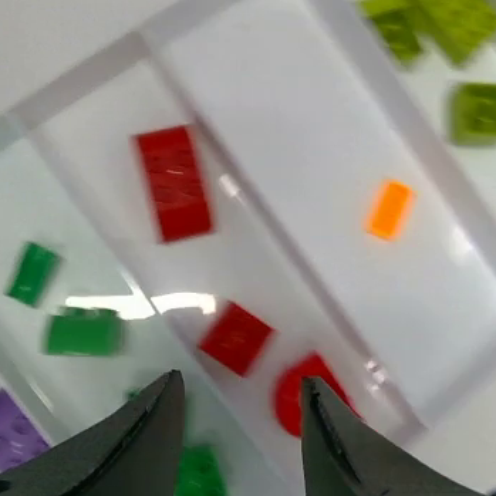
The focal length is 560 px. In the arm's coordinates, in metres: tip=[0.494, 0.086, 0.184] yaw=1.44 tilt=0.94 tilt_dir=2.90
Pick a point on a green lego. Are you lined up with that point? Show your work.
Green lego: at (39, 262)
Going straight down, the gripper lands at: (209, 363)
Offset right in the picture ~ -0.092 m
Offset up in the picture ~ 0.054 m
Picture right, in the arm's axes = (cos(yaw), sin(yaw)) = (cos(1.44), sin(1.44)) = (0.130, 0.991)
Picture up, in the arm's axes = (-sin(yaw), cos(yaw)) = (-0.991, 0.130)
Move = offset right * picture right + offset up * picture up = -0.092 * (0.130, 0.991) + 0.054 * (-0.991, 0.130) = (-0.065, -0.084) m
Target = tip + move = (0.494, 0.086) + (-0.065, -0.084) = (0.429, 0.002) m
Distance to move = sqrt((-0.065)**2 + (-0.084)**2) = 0.106 m
Lined up (within 0.02 m)? 0.106 >= 0.02, so no
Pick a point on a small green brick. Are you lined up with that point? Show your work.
Small green brick: at (481, 105)
Going straight down, the gripper lands at: (209, 363)
Offset right in the picture ~ 0.160 m
Offset up in the picture ~ 0.157 m
Picture right, in the arm's axes = (cos(yaw), sin(yaw)) = (cos(1.44), sin(1.44)) = (0.130, 0.991)
Picture up, in the arm's axes = (-sin(yaw), cos(yaw)) = (-0.991, 0.130)
Move = offset right * picture right + offset up * picture up = 0.160 * (0.130, 0.991) + 0.157 * (-0.991, 0.130) = (-0.135, 0.179) m
Target = tip + move = (0.494, 0.086) + (-0.135, 0.179) = (0.359, 0.265) m
Distance to move = sqrt((-0.135)**2 + 0.179**2) = 0.224 m
Lined up (within 0.02 m)? 0.224 >= 0.02, so no
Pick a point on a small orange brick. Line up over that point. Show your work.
Small orange brick: at (395, 201)
Going straight down, the gripper lands at: (209, 363)
Offset right in the picture ~ 0.108 m
Offset up in the picture ~ 0.098 m
Picture right, in the arm's axes = (cos(yaw), sin(yaw)) = (cos(1.44), sin(1.44)) = (0.130, 0.991)
Picture up, in the arm's axes = (-sin(yaw), cos(yaw)) = (-0.991, 0.130)
Move = offset right * picture right + offset up * picture up = 0.108 * (0.130, 0.991) + 0.098 * (-0.991, 0.130) = (-0.083, 0.120) m
Target = tip + move = (0.494, 0.086) + (-0.083, 0.120) = (0.411, 0.206) m
Distance to move = sqrt((-0.083)**2 + 0.120**2) = 0.146 m
Lined up to begin with (within 0.02 m)? 0.146 >= 0.02, so no
